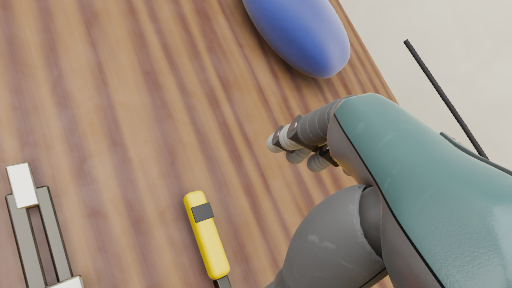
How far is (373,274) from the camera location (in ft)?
0.310

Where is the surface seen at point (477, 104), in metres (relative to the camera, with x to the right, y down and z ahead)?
(0.893, -0.159, 1.287)

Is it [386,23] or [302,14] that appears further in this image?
[386,23]

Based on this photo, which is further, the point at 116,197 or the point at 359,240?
the point at 116,197

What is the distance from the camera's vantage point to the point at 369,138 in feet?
0.350

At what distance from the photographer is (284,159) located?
53.4 cm

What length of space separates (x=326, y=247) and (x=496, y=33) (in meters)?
1.477

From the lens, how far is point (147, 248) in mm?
369

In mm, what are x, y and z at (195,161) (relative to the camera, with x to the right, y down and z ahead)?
(-85, 25, 448)

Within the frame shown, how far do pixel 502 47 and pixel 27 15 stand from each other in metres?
1.456

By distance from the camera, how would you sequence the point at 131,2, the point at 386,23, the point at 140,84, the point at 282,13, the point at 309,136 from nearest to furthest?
1. the point at 309,136
2. the point at 140,84
3. the point at 131,2
4. the point at 282,13
5. the point at 386,23

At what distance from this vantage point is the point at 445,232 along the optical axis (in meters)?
0.070

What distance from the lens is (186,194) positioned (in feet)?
1.380

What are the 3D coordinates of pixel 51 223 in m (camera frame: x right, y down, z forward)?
(-0.209, 0.081, 0.325)

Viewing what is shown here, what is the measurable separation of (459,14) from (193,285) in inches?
56.54

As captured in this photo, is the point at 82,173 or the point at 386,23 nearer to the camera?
the point at 82,173

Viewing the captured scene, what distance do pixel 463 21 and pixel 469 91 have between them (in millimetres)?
279

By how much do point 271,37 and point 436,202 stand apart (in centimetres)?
55.8

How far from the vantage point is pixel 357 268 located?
9.4 centimetres

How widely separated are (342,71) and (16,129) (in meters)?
0.625

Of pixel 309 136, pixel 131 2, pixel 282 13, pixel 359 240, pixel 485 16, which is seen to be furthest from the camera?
pixel 485 16

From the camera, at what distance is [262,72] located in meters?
0.598

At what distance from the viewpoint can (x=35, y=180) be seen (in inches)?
13.43
